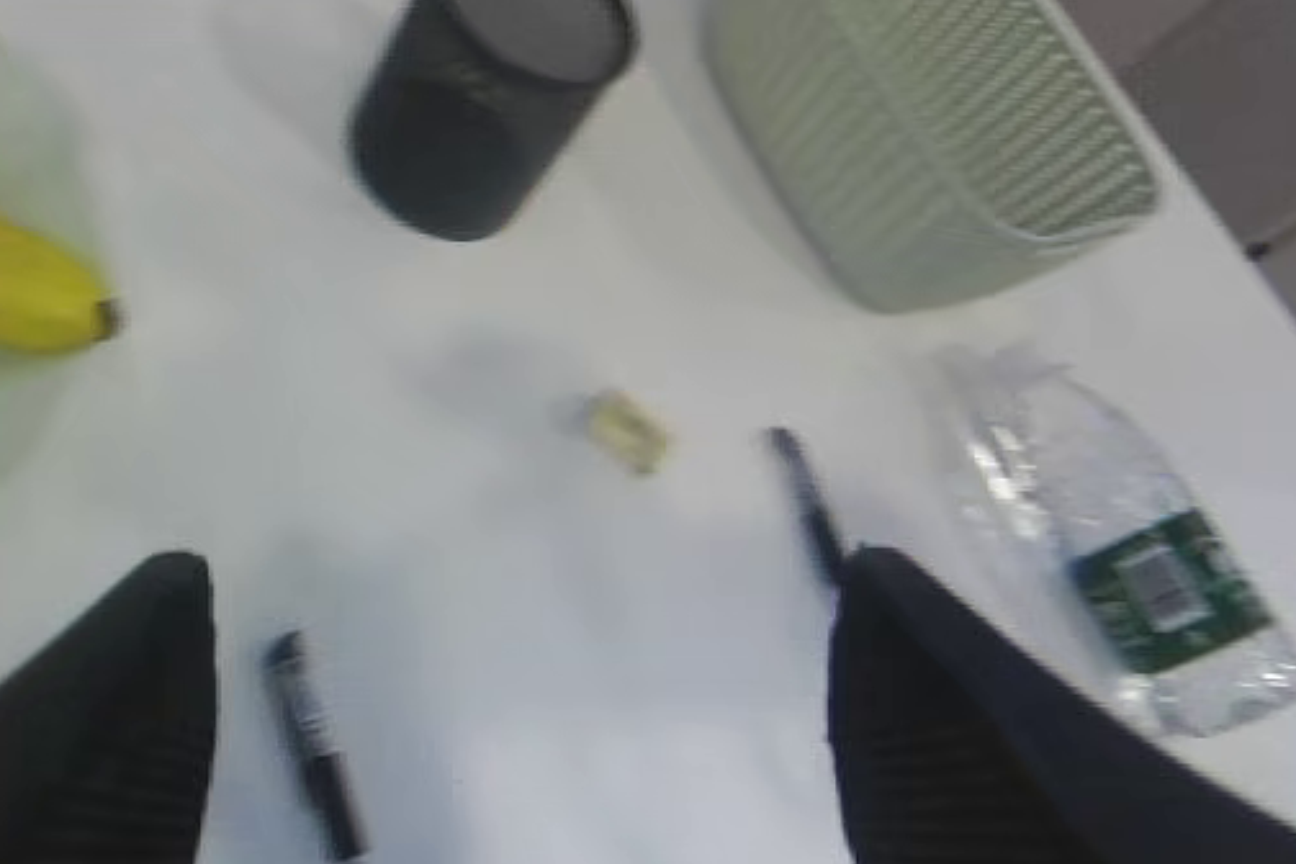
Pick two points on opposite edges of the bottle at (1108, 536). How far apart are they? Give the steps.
Real size ≈ 6.2 cm
Endpoints: (1065, 570), (1181, 481)
Size in pixels = √((1181 - 1065)² + (570 - 481)²) = 146 px
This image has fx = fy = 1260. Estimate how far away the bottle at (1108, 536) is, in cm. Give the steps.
Distance = focal length × real size / size in pixels = 1260 × 6.2 / 146 = 53.5 cm
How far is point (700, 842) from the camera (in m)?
0.431
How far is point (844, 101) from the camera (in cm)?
55.9
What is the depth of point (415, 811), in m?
0.395
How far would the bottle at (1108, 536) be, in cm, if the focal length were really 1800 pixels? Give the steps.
Distance = focal length × real size / size in pixels = 1800 × 6.2 / 146 = 76.4 cm
